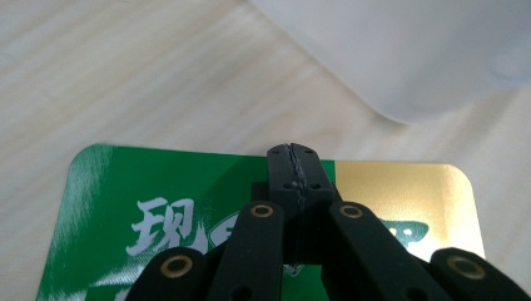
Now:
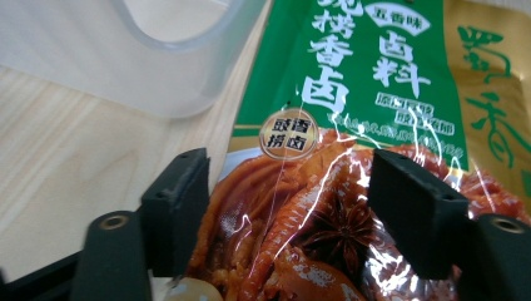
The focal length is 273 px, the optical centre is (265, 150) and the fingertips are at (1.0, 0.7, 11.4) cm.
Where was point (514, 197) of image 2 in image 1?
out of view
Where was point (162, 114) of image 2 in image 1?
[373, 105]
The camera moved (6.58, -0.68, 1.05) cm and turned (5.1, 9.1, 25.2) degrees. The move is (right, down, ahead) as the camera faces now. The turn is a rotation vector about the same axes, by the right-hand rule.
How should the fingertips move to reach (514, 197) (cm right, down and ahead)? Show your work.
In image 1: out of view, so can't triangulate
Depth by eye ≈ 12.0 cm
Right of the camera = (x - centre x) · depth / focal length = (514 - 265) · 12.0 / 273 = 10.9 cm
Down from the camera = (y - centre y) · depth / focal length = (197 - 150) · 12.0 / 273 = 2.1 cm
From the fingertips = (right, down, depth) - fingertips = (10.9, 2.1, 12.0) - (1.0, 0.7, 11.4) = (9.9, 1.4, 0.6) cm
Would the fingertips close on that exact spot? no
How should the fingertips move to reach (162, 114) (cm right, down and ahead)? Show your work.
In image 1: (373, 105)
Lens distortion: small
With the camera's turn undone = (373, 105) rotated by (-5.1, -9.1, -25.2) degrees = (303, 100)
Disparity in x = 303 - 162 = 141 px
Pixels from centre = 303 - 265 = 38 px
Depth = (focal length · move right - pixels from centre · move ahead) / disparity = (273 · 6.58 - 38 · 1.05) / 141 = (1796.34 - 39.9) / 141 = 1756.44 / 141 = 12.5 cm
Right of the camera = (x - centre x) · depth / focal length = (162 - 265) · 12.5 / 273 = -4.7 cm
Down from the camera = (y - centre y) · depth / focal length = (114 - 150) · 12.5 / 273 = -1.6 cm
From the fingertips = (right, down, depth) - fingertips = (-4.7, -1.6, 12.5) - (1.0, 0.7, 11.4) = (-5.7, -2.3, 1.1) cm
Would the fingertips close on that exact spot? no
